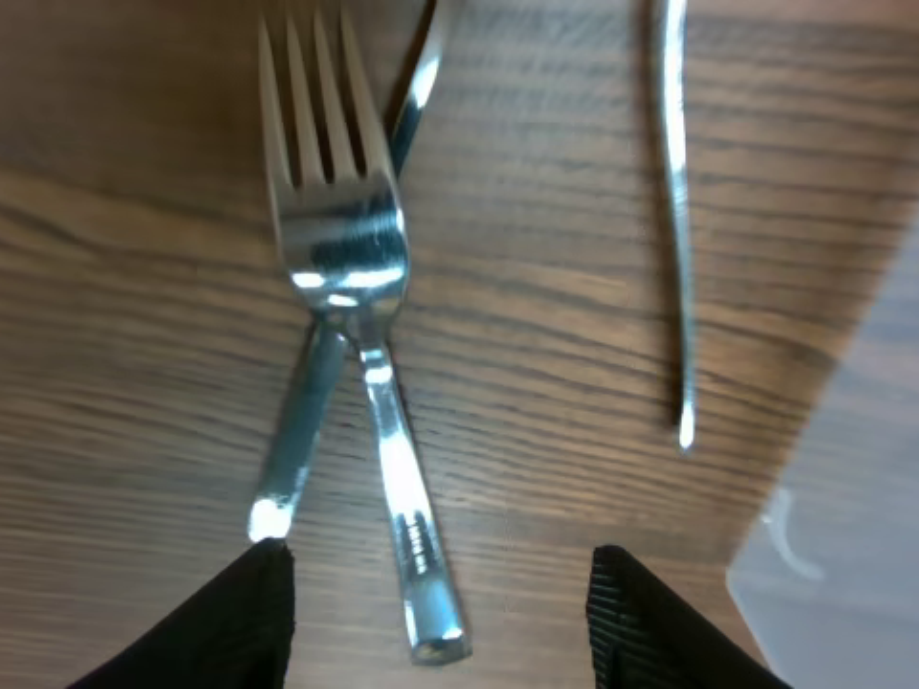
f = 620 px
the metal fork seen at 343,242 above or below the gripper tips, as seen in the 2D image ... above
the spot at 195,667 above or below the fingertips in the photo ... below
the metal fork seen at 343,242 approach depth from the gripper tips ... 54 millimetres
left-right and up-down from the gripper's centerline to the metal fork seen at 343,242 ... 20 millimetres to the left, 35 millimetres up
